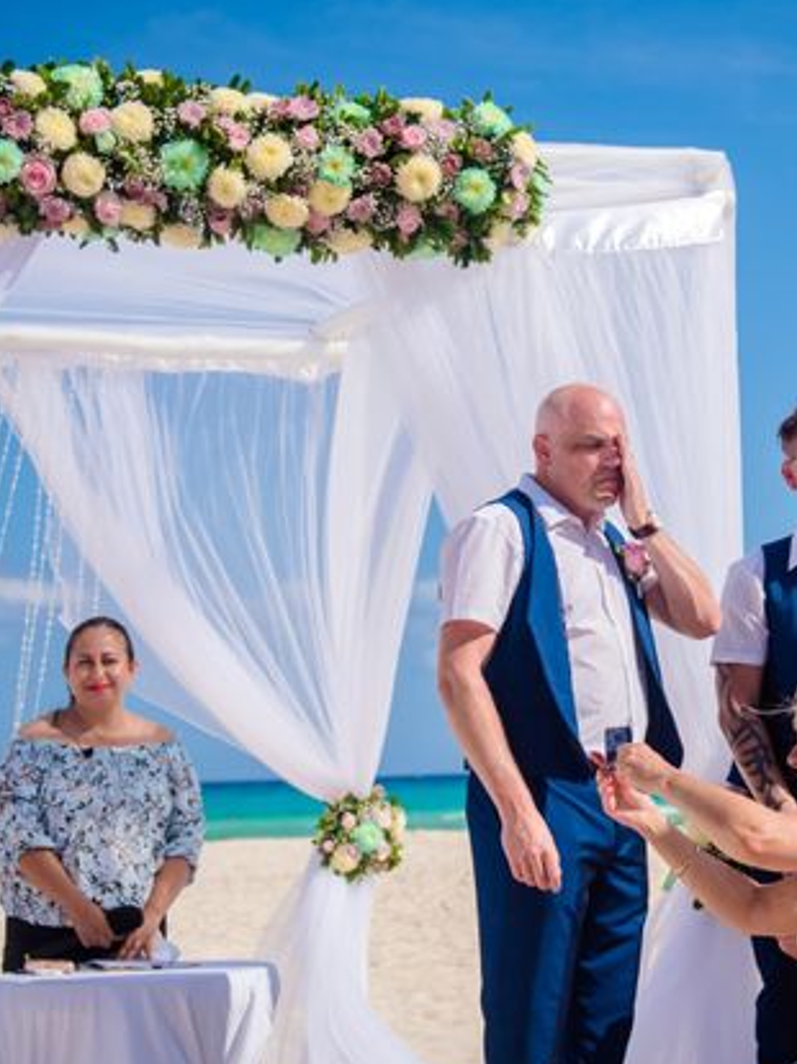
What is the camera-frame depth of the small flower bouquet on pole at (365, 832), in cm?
607.4
